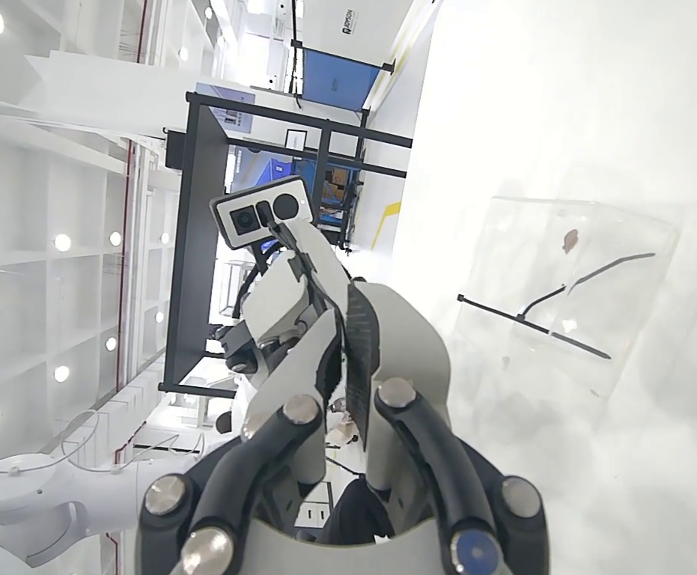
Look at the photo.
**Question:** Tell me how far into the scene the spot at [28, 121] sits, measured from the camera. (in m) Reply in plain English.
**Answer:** The depth of the spot at [28, 121] is 2.538 meters.

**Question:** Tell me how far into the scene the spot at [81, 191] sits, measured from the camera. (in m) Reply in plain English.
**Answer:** The depth of the spot at [81, 191] is 3.221 meters.

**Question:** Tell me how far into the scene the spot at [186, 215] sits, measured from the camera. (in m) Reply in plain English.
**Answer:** The depth of the spot at [186, 215] is 0.814 meters.

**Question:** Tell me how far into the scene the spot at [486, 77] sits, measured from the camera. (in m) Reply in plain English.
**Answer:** The depth of the spot at [486, 77] is 0.355 meters.

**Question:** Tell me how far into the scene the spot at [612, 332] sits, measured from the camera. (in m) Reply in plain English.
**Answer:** The depth of the spot at [612, 332] is 0.182 meters.

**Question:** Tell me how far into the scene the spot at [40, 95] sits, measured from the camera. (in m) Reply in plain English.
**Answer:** The depth of the spot at [40, 95] is 2.235 meters.

